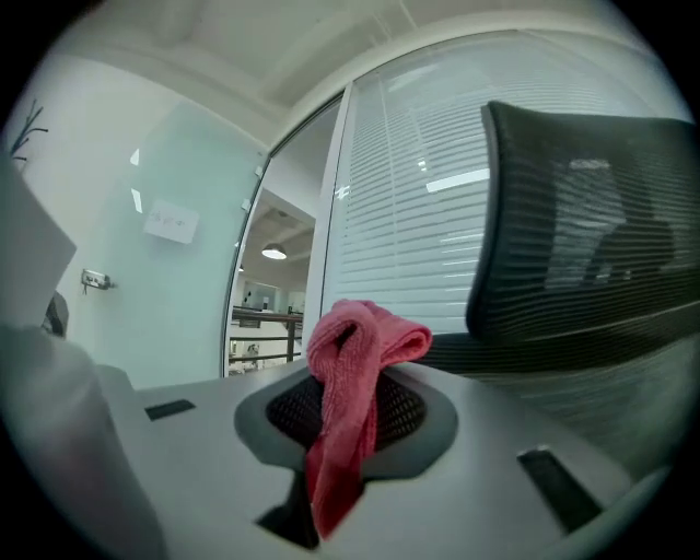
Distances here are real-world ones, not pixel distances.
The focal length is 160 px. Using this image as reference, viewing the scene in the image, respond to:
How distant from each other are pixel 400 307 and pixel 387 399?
0.201 m

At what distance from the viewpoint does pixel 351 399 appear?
0.070 m

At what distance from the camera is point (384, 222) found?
0.331 m

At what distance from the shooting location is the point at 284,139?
3.515 ft

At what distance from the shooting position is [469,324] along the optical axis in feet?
0.226

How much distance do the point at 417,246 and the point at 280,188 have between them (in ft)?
5.555

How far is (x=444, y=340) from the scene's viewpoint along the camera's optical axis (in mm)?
139

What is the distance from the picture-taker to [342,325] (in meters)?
0.075

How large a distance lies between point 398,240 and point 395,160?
23.5cm

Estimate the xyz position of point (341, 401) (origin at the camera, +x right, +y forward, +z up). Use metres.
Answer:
(-0.004, 0.071, -0.064)

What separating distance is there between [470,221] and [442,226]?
0.162 ft

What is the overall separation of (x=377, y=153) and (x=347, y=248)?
30.3cm

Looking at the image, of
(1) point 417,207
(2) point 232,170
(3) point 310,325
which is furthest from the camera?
(2) point 232,170

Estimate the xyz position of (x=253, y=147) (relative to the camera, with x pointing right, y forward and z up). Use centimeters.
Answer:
(-84.0, 107.8, 110.4)

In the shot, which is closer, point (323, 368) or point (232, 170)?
point (323, 368)

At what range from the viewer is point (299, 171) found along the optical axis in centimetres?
154.0

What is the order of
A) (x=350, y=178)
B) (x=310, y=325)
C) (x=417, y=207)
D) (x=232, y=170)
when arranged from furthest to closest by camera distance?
(x=232, y=170) > (x=350, y=178) > (x=310, y=325) > (x=417, y=207)

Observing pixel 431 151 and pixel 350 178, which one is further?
pixel 350 178

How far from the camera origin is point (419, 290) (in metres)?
0.256

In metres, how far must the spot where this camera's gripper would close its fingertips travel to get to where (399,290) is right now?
0.194

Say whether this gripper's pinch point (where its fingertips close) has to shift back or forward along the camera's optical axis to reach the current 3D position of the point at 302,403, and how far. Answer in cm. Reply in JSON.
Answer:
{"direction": "back", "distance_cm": 3.8}

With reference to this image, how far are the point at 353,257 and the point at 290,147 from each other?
1.525m

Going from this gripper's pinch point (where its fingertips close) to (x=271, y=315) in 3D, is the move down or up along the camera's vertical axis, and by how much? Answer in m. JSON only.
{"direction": "down", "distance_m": 0.336}

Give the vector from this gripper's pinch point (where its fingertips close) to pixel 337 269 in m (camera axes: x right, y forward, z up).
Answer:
(-0.022, 0.256, 0.065)

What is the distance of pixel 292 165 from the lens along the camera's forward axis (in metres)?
1.456

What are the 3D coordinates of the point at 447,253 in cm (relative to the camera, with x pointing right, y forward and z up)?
(15.9, 24.4, 3.6)

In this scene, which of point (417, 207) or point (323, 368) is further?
point (417, 207)
